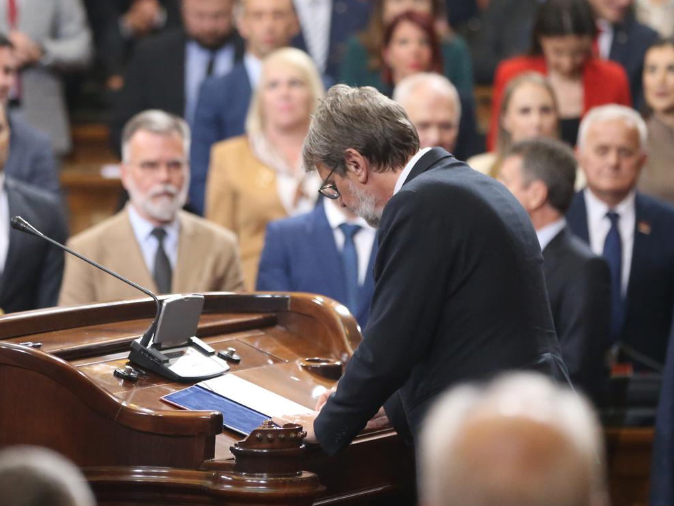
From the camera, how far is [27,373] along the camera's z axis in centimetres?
578

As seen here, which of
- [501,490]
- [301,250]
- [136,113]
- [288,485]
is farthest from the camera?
[136,113]

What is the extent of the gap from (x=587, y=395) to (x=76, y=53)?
5623 millimetres

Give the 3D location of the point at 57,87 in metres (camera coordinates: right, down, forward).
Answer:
(-1.27, -0.75, 13.62)

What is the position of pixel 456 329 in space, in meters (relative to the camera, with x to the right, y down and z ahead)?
(0.24, 0.15, 5.96)

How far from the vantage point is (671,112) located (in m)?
11.6

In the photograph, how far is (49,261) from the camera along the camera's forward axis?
32.6 feet

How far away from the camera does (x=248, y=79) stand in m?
12.2

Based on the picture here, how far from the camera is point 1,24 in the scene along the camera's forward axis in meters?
13.6

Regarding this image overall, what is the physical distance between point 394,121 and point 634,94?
6984mm

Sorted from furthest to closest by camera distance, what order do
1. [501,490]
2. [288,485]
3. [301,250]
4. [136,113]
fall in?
[136,113] → [301,250] → [288,485] → [501,490]

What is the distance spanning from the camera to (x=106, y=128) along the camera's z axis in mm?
15318

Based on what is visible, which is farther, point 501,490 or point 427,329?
point 427,329

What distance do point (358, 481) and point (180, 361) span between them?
448 millimetres

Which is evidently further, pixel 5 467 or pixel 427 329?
pixel 427 329

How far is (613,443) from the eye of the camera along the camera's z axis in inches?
377

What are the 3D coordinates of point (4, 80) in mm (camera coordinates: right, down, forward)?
(-1285, -666, 11590)

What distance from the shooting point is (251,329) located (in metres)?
7.21

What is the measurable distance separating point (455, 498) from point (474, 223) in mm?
2924

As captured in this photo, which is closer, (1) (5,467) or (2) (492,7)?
(1) (5,467)

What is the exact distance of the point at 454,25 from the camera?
14998mm

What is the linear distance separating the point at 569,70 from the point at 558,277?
3.53m

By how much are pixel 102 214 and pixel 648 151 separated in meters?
3.67
